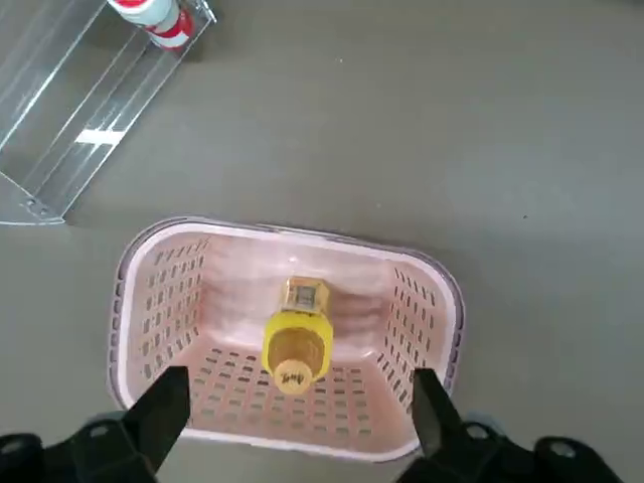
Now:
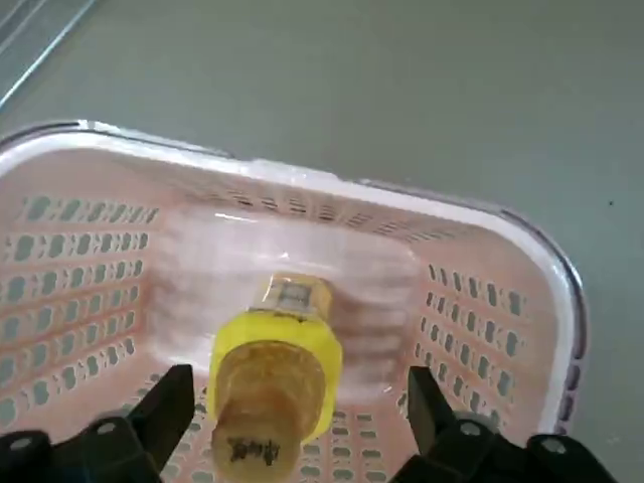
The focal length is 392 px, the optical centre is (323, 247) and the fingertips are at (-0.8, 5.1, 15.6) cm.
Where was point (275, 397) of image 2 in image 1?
[299, 354]
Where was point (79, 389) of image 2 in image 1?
[175, 358]
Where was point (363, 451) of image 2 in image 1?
[353, 391]
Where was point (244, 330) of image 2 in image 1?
[280, 322]
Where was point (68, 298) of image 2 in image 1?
[168, 304]
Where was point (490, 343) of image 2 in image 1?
[423, 321]
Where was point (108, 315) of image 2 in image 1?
[185, 312]
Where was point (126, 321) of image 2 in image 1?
[193, 314]
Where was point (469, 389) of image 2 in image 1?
[414, 348]
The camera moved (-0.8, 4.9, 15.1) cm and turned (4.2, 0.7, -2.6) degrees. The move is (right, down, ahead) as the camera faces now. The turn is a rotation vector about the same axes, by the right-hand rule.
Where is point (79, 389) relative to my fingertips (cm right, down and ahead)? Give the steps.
Match in image 1: (175, 358)
Lens distortion: small
With the camera's turn undone = (175, 358) rotated by (-4.2, -0.7, 2.6) degrees = (160, 383)
Disparity in x = 160 − 79 = 81 px
Pixels from centre = 160 − 323 = -163 px
Depth = (focal length × move right − pixels from centre × move ahead) ÷ disparity = (392 × (-0.8) − (-163) × 15.1) ÷ 81 = (-313.6 − (-2461.3)) ÷ 81 = 2147.7 ÷ 81 = 26.5 cm
Right of the camera ≈ -16.7 cm
Down from the camera ≈ 9.8 cm
From the fingertips = (right, down, depth) − fingertips = (-16.7, 9.8, 26.5) − (-0.8, 5.1, 15.6) = (-15.9, 4.7, 10.9) cm
Is that point where the fingertips would close? no
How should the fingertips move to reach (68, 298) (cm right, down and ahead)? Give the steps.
Match in image 1: (168, 304)
Lens distortion: small
With the camera's turn undone = (168, 304) rotated by (-4.2, -0.7, 2.6) degrees = (157, 327)
Disparity in x = 157 − 68 = 89 px
Pixels from centre = 157 − 323 = -166 px
Depth = (focal length × move right − pixels from centre × move ahead) ÷ disparity = (392 × (-0.8) − (-166) × 15.1) ÷ 89 = (-313.6 − (-2506.6)) ÷ 89 = 2193 ÷ 89 = 24.6 cm
Right of the camera ≈ -16.2 cm
Down from the camera ≈ 3.3 cm
From the fingertips = (right, down, depth) − fingertips = (-16.2, 3.3, 24.6) − (-0.8, 5.1, 15.6) = (-15.4, -1.8, 9.0) cm
Is that point where the fingertips would close? no
